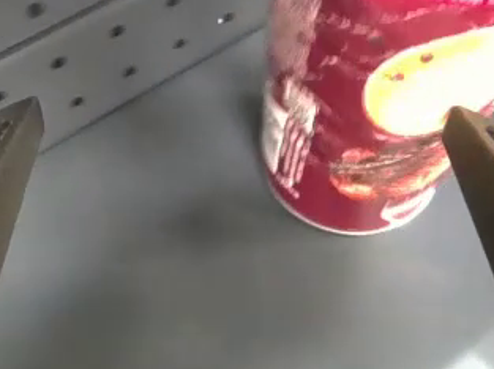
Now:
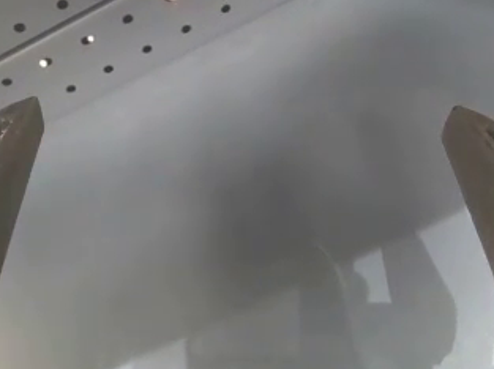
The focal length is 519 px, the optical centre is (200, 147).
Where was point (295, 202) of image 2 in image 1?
out of view
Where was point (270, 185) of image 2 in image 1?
out of view
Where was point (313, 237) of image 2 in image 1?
out of view
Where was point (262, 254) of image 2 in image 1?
out of view
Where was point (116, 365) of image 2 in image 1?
out of view
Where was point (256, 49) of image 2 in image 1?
out of view
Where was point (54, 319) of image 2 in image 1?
out of view
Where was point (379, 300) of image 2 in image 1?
out of view
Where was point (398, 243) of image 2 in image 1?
out of view
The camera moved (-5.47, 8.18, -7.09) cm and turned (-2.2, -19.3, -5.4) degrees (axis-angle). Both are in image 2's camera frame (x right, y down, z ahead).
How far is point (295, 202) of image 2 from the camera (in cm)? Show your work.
Same point in image 1: out of view, so can't triangulate
Estimated depth ≈ 23.3 cm
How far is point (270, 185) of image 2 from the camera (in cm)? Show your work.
Same point in image 1: out of view, so can't triangulate
Estimated depth ≈ 24.1 cm
